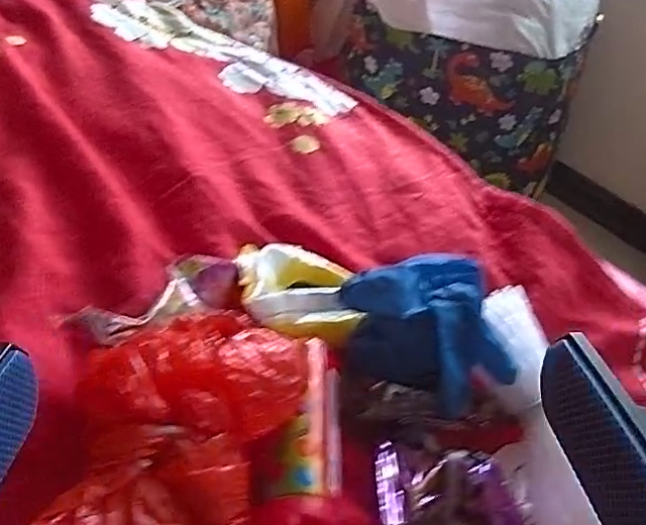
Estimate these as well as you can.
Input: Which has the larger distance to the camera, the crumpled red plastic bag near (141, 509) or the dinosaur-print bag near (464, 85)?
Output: The dinosaur-print bag is further away.
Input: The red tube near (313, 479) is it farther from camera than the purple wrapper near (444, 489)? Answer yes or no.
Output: no
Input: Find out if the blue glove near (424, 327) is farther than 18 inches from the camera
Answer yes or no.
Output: no
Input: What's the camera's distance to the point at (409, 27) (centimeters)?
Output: 111 centimeters from the camera.
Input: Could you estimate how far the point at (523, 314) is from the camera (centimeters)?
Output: 28 centimeters, roughly.
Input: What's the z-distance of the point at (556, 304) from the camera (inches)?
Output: Estimated at 14 inches.
